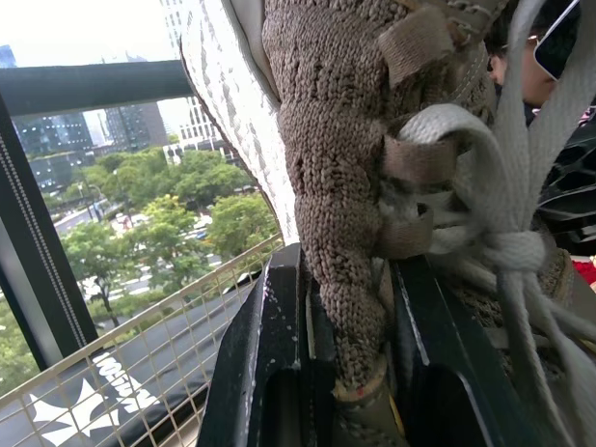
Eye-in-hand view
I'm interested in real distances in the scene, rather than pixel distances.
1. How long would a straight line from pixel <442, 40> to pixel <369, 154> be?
Straight line: 2.6 centimetres.
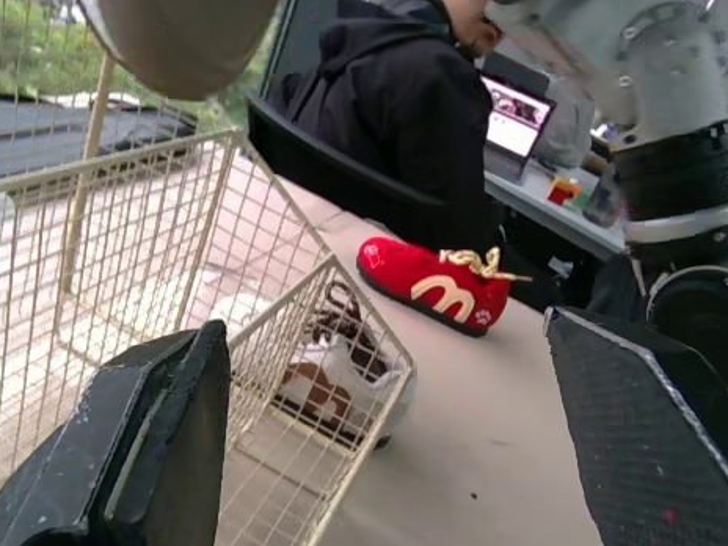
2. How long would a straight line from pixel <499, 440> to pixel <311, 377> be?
Straight line: 17.3 centimetres.
